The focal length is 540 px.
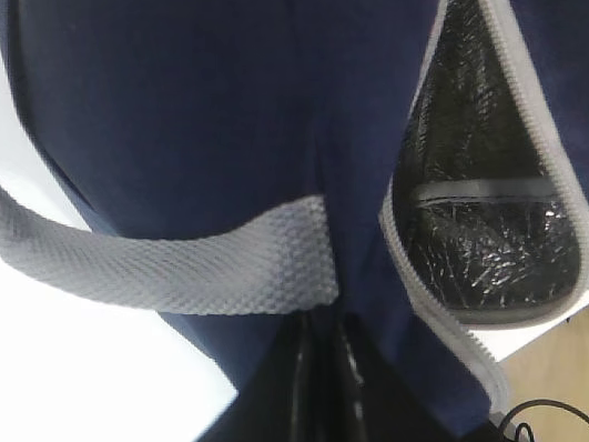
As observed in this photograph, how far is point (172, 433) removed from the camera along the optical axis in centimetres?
30.0

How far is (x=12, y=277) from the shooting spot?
0.274m

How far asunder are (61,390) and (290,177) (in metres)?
0.227

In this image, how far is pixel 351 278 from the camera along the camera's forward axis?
0.356 ft

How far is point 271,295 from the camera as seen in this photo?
0.109m

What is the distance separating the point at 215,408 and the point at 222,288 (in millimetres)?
217

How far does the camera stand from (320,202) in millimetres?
108

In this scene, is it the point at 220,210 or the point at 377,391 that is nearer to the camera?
the point at 377,391

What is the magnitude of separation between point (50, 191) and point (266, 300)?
206 millimetres

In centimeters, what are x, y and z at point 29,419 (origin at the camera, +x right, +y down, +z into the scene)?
(-13.1, 9.8, 27.9)

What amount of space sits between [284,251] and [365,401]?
0.036m

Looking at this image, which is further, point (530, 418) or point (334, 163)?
point (530, 418)

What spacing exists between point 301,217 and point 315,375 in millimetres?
30

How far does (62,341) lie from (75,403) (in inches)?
1.29

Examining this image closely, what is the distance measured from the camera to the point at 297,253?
0.108 meters

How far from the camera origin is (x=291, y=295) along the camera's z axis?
10.9cm

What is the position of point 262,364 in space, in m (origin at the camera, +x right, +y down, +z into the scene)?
(-0.005, 0.024, 0.094)

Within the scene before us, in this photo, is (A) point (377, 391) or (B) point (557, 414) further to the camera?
(B) point (557, 414)

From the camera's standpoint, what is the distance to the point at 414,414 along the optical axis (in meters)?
0.079

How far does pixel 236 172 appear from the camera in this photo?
0.118 metres

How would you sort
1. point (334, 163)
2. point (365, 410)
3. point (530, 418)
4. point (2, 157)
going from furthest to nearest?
point (530, 418) > point (2, 157) > point (334, 163) > point (365, 410)

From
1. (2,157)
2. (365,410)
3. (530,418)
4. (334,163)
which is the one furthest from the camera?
(530,418)

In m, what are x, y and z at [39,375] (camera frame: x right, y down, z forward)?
(-0.127, 0.077, 0.280)
